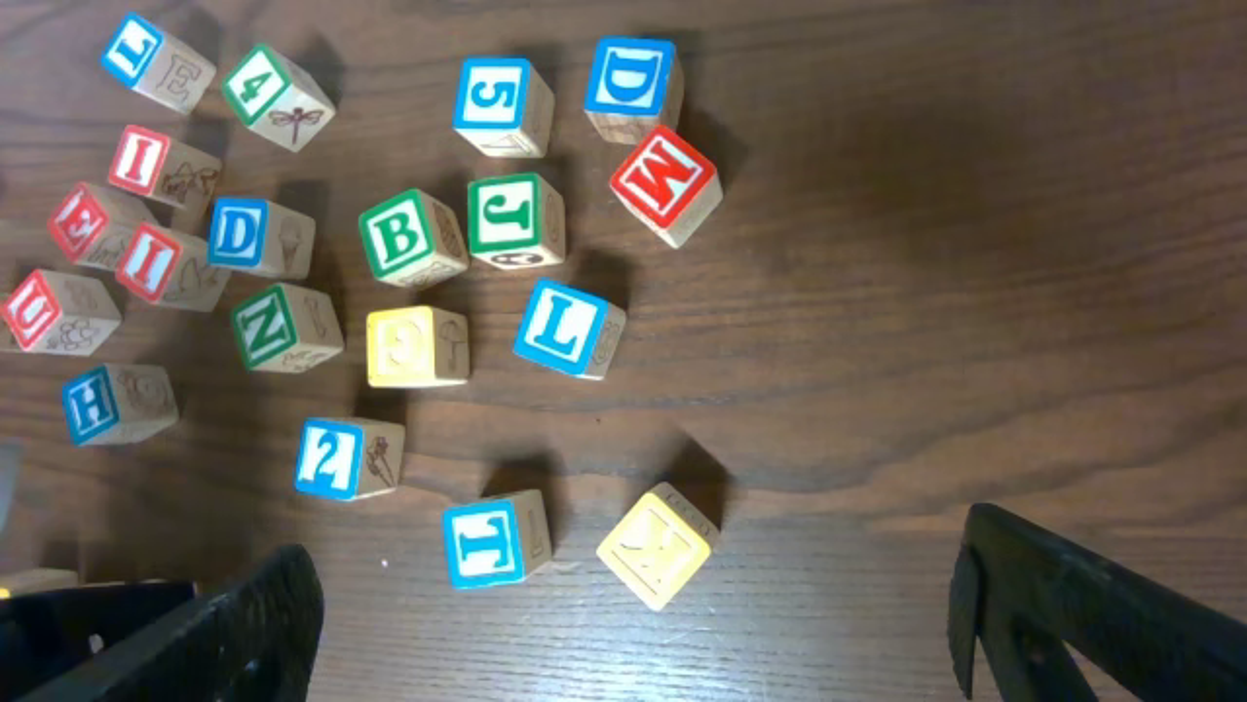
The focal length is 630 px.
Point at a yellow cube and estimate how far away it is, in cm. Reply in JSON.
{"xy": [655, 548], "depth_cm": 21.9}
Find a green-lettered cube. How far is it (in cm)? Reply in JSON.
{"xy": [517, 236], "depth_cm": 24.3}
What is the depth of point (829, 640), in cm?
23.0
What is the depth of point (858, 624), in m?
0.228
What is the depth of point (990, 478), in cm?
22.2
